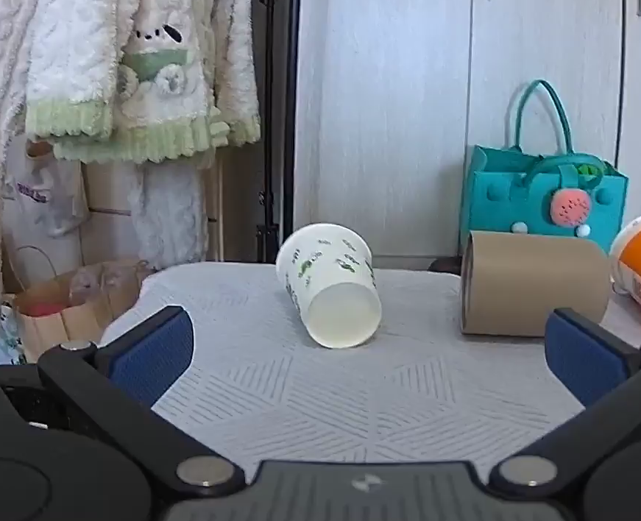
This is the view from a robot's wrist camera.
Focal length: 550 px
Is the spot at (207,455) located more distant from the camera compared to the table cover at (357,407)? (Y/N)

N

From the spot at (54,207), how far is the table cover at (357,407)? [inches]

about 44.4 inches

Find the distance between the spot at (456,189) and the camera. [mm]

about 1085 millimeters

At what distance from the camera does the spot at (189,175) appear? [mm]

about 1080 millimeters

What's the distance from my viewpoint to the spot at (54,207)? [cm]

about 120.1 centimeters

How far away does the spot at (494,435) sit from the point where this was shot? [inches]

about 10.9 inches

